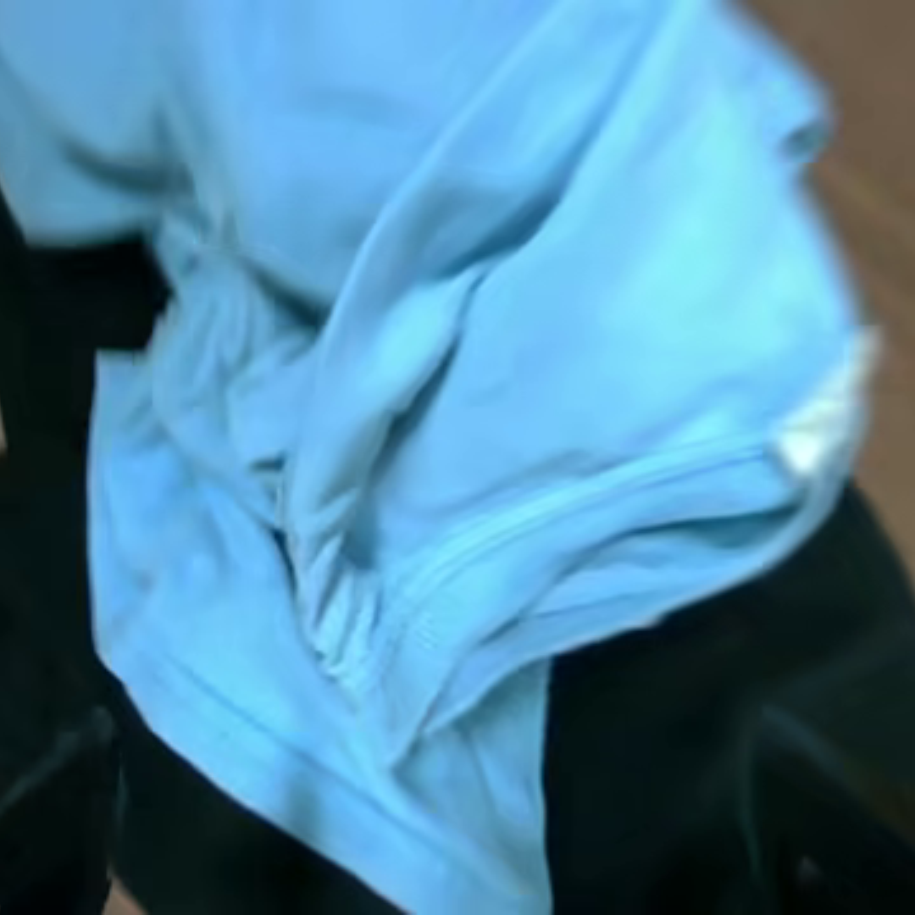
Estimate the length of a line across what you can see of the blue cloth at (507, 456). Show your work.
True size ≈ 17.2 cm
Edges: (90, 456), (852, 456)
Apparent size = 852 − 90 = 762 px
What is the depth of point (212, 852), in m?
0.179
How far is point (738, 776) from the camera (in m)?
0.203
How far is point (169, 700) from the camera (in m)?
0.182
